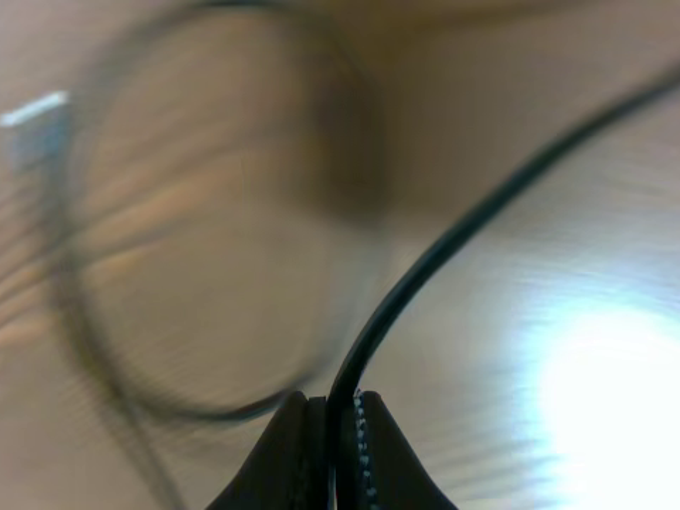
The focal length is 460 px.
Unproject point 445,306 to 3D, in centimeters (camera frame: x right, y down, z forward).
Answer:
(3.9, 1.9, 17.3)

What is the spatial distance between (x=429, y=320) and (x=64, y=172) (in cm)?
19.1

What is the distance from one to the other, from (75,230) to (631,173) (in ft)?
0.791

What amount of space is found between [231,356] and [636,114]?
0.181 meters

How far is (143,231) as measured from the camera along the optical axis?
215mm

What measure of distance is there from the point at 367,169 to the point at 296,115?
1.41 inches

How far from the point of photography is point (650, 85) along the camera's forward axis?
141 millimetres

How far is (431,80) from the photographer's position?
0.162 metres

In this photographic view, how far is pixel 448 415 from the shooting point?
0.180 metres

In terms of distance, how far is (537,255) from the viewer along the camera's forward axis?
0.524 feet

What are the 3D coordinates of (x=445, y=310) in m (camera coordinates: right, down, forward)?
(0.039, 0.021, 0.173)

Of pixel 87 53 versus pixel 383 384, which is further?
pixel 87 53

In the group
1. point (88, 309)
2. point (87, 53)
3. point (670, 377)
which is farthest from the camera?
point (88, 309)

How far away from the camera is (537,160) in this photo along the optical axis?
155mm

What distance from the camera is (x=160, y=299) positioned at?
0.716 feet

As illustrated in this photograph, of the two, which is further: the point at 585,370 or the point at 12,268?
the point at 12,268

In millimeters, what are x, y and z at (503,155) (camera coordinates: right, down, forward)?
(56, -34, 158)

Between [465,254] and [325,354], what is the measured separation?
7.2 cm

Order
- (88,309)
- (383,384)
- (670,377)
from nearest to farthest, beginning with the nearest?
1. (670,377)
2. (383,384)
3. (88,309)

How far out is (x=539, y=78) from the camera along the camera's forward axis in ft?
0.495

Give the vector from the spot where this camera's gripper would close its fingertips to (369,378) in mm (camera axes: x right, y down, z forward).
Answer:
(14, 17, 94)

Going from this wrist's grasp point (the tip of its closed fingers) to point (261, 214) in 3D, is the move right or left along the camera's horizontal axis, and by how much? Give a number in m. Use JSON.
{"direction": "left", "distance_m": 0.031}

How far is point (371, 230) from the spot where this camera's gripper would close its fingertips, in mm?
95

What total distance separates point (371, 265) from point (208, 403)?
10.7cm

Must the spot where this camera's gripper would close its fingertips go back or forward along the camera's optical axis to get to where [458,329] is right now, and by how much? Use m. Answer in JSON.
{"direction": "forward", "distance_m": 0.078}

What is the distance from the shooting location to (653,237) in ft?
0.483

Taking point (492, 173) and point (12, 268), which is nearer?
point (492, 173)
